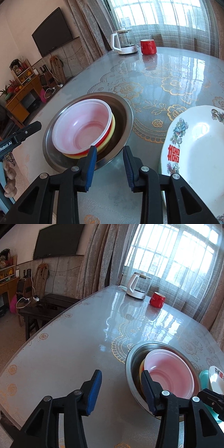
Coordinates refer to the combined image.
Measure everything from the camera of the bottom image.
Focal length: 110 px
When you look at this photo, can you tell me which of the two, the teal dish near (x=203, y=375) or the red mug near (x=157, y=300), is positioned farther away from the camera that took it? Reply in plain English. -> The red mug, by depth.
please estimate depth for the steel bowl near (x=130, y=355)
Measure in centimetres. Roughly is fine. Reply in plain English. -> Approximately 18 centimetres.
Measure how far the steel bowl near (x=130, y=355) and the white kettle near (x=136, y=287) are from each other. Measure in centimetres. Roughly is fine. Reply in plain English. -> That's roughly 59 centimetres.
I need the actual distance from the pink bowl near (x=170, y=370) to the red mug near (x=157, y=300), not the on-screen one. Measure in centimetres. Roughly is fine. Reply in plain English. -> Approximately 50 centimetres.
What's the depth of the pink bowl near (x=170, y=370) in this frame? Measure in centimetres. Roughly is fine. Reply in plain English. -> It's roughly 19 centimetres from the lens.
Is the white kettle near (x=136, y=287) nearer to the camera than the dark bench near (x=49, y=306), or the other way round? Reply in plain English. -> The white kettle.
Can you tell me whether the spot at pixel (x=41, y=298) or the spot at pixel (x=184, y=390) is closer to the camera? Reply in plain English. -> It's the spot at pixel (x=184, y=390).
Please determine how far apart the teal dish near (x=203, y=375) and the spot at pixel (x=41, y=298) are. Measure in centimetres. Roughly is fine. Reply in plain English. -> 183 centimetres
